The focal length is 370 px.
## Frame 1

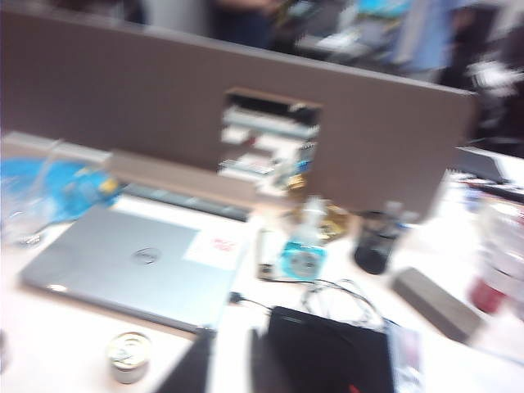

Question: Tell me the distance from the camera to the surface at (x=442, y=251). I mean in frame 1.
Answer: Looks like 87.1 cm.

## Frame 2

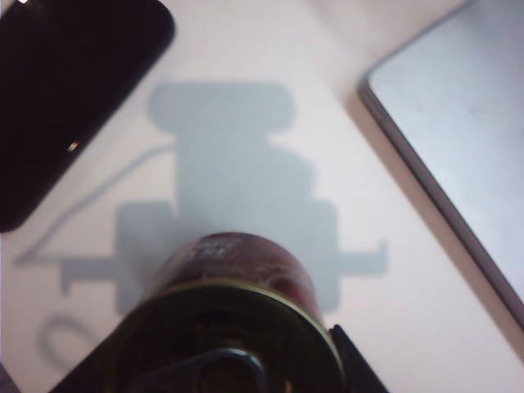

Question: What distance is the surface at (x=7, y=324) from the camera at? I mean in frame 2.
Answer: Maybe 21.5 cm.

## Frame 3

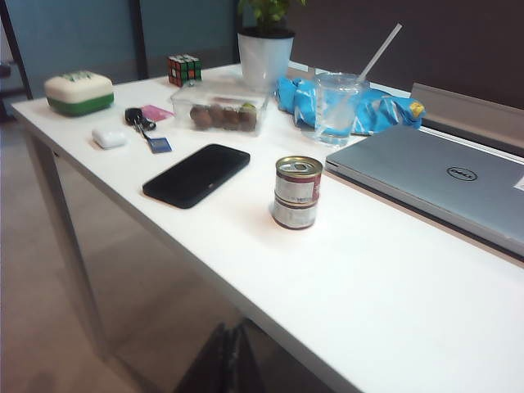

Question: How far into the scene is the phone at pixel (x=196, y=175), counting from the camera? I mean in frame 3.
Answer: About 52.1 cm from the camera.

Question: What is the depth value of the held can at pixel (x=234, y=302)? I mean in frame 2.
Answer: Estimated at 7.5 cm.

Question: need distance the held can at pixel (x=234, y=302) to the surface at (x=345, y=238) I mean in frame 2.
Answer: Roughly 16.1 cm.

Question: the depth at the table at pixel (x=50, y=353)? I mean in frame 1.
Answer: That's 50.7 cm.

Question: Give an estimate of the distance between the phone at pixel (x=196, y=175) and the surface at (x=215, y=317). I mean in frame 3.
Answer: It's about 90.0 cm.

